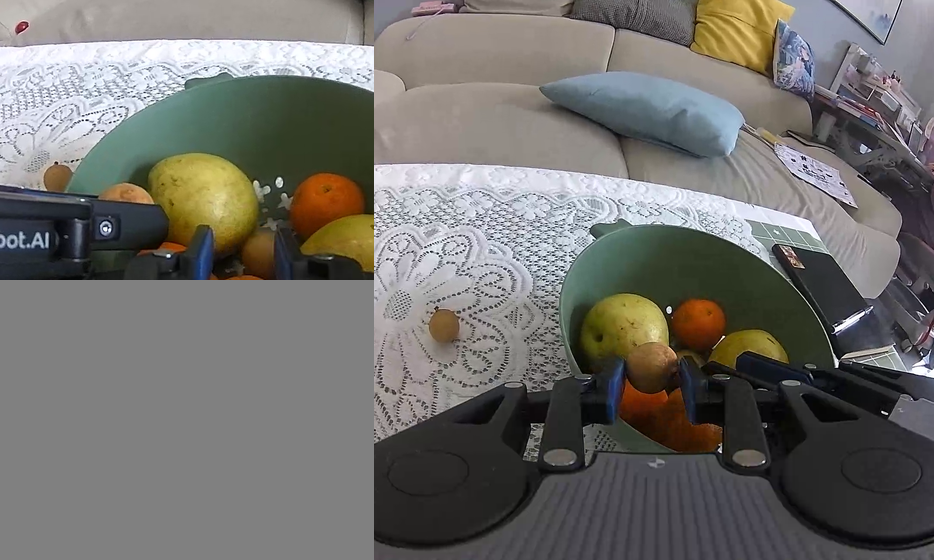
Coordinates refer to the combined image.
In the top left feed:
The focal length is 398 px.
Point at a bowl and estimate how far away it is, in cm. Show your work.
Location: (303, 116)
Edge pixels: (270, 215), (302, 76)
Span in pixels = √((302 - 270)² + (215 - 76)²) = 143 px
True span ≈ 9.7 cm
Distance = focal length · true span / span in pixels = 398 · 9.7 / 143 = 27.0 cm
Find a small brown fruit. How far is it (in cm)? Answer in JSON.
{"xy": [258, 253], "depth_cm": 21.0}
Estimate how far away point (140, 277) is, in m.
0.085
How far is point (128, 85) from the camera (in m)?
0.450
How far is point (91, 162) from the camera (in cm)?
20.9
